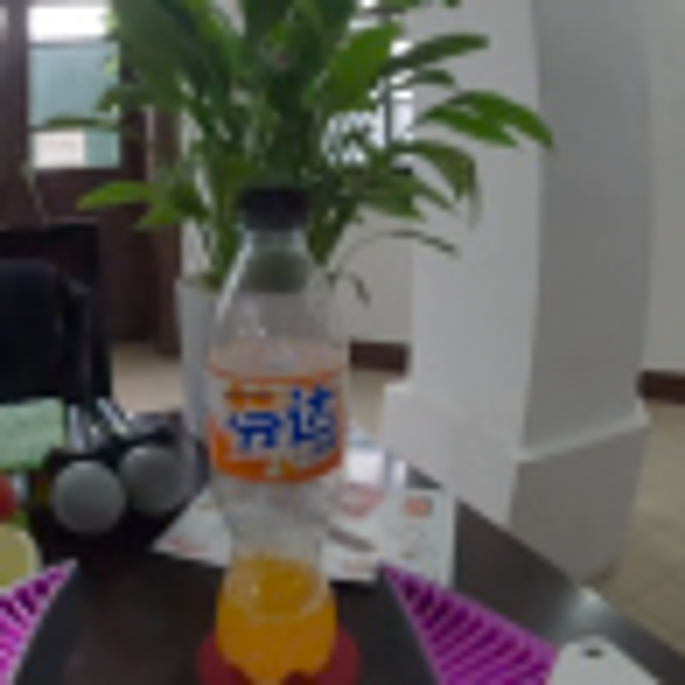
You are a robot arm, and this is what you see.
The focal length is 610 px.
What's the additional depth of pixel x=17, y=213 compared with the orange cup at x=276, y=625 in inches? Tell me briefly. It's 105.4in farther away.
Which one is more in the foreground, pixel x=464, y=632 or pixel x=527, y=150? Tell me briefly. Pixel x=464, y=632 is closer.
am i right that pixel x=178, y=436 is further from camera than pixel x=66, y=366 Nope.
Let me know the depth of pixel x=590, y=345. (in inches) Tell me briefly. Looks like 44.6in.
Tell me the distance between the orange cup at x=276, y=625 and pixel x=17, y=213. (in inches) Tell me briefly. I'd say 129.6in.
What depth would a depth sensor at the camera report for pixel x=485, y=401 in inches? Tell me briefly. It's roughly 46.0in from the lens.
